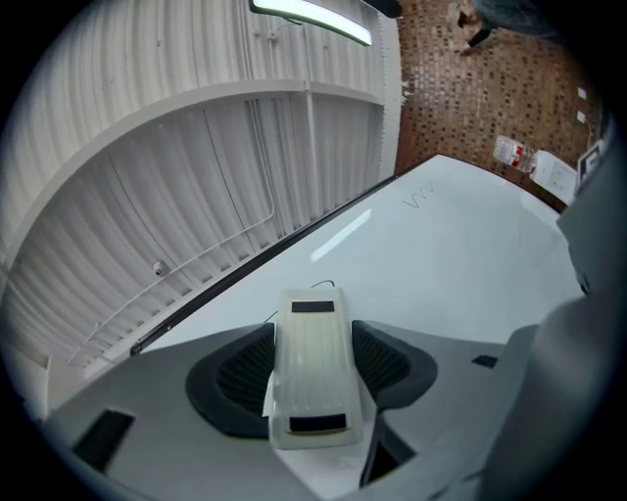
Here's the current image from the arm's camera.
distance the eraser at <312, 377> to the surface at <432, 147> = 245 cm
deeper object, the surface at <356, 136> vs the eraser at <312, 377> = The surface at <356, 136>
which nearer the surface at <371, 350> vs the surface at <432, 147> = The surface at <371, 350>
